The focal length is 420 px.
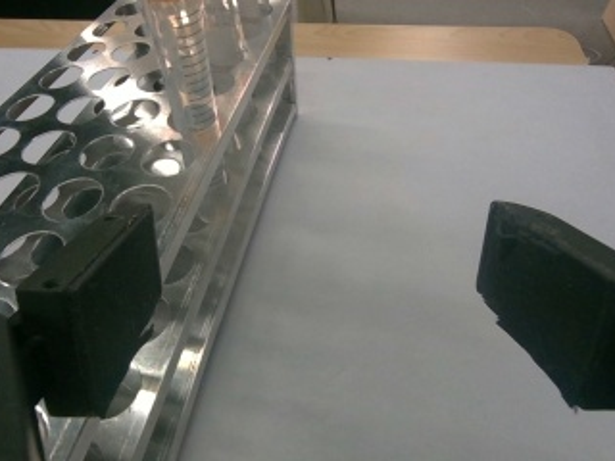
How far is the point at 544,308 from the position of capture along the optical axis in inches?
3.21

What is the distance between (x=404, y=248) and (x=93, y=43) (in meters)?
0.18

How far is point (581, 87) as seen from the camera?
0.28 metres

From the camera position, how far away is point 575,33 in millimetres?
1716

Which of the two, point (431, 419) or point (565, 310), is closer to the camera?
point (565, 310)

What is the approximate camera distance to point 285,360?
6.73 inches

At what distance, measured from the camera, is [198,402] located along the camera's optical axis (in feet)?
0.53

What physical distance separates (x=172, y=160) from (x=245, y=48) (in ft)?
0.26

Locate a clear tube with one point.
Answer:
[193,58]

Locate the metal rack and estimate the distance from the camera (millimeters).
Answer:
(77, 173), 137 millimeters

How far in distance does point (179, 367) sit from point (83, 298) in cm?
9.7

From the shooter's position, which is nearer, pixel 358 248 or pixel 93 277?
pixel 93 277

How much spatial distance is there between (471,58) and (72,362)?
373 mm

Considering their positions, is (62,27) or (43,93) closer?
(43,93)

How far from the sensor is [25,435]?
44 mm

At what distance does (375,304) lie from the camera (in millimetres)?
186

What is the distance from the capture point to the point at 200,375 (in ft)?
0.51

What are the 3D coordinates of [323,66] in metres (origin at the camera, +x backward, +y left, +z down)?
(-0.318, -0.012, -0.125)

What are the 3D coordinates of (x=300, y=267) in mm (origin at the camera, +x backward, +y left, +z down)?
(-200, 3, 18)
